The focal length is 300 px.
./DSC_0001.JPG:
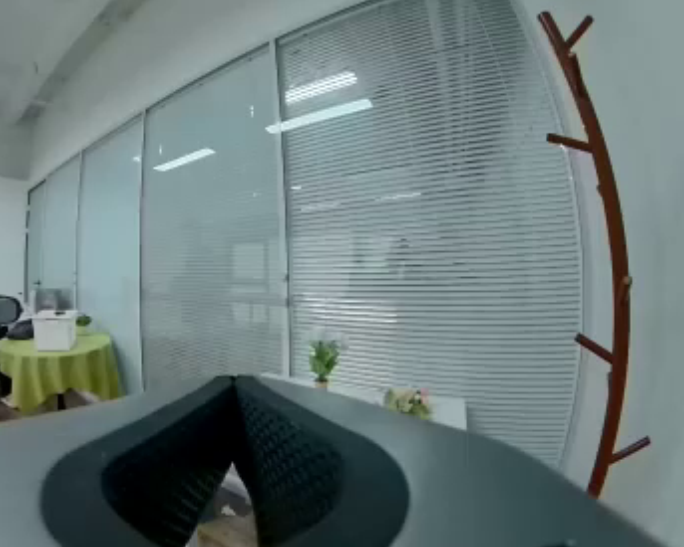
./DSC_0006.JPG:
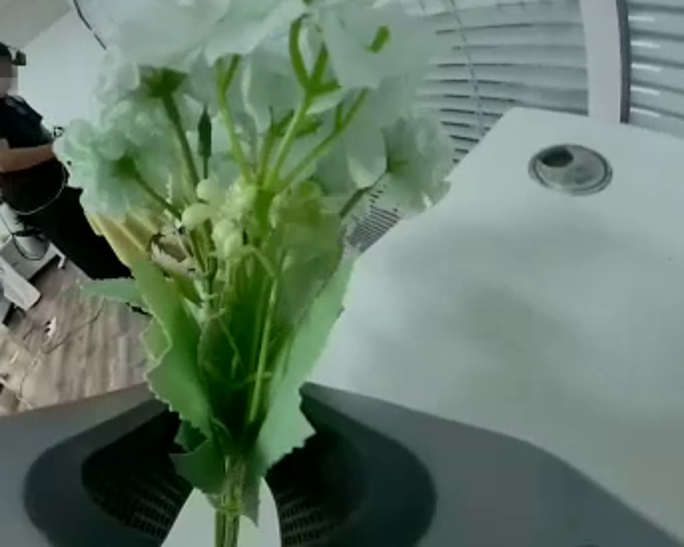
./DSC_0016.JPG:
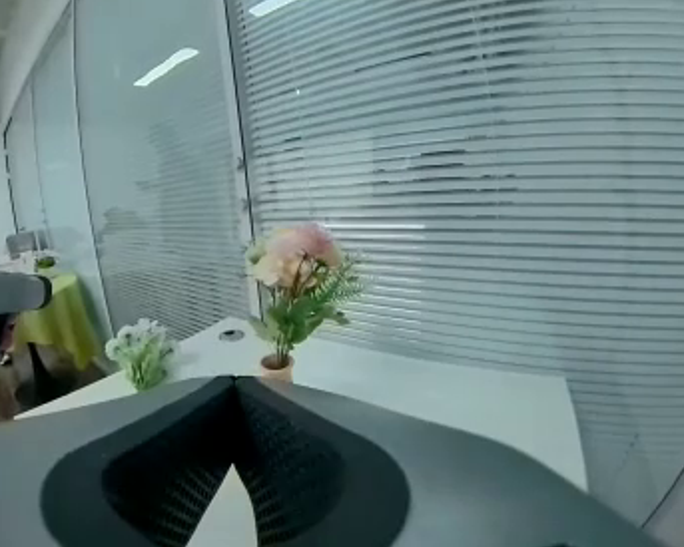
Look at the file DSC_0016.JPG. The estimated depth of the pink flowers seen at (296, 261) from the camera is 37 centimeters.
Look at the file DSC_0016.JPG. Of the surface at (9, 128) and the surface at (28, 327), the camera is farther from the surface at (9, 128).
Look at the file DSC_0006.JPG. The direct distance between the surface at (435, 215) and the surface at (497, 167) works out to 8 centimeters.
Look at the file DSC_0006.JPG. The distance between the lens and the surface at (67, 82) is 215 centimeters.
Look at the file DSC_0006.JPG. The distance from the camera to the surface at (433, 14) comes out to 29 centimeters.
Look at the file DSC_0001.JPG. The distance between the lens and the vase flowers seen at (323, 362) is 93 centimeters.
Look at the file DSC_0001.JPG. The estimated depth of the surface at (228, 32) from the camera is 132 centimeters.
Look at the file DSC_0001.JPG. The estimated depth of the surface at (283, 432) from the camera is 8 centimeters.
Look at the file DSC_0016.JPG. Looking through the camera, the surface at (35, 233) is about 177 centimeters away.
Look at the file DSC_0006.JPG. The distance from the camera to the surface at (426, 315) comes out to 20 centimeters.
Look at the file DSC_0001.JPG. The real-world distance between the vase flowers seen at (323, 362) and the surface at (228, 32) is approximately 179 centimeters.
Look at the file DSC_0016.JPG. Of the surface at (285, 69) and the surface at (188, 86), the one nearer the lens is the surface at (285, 69).
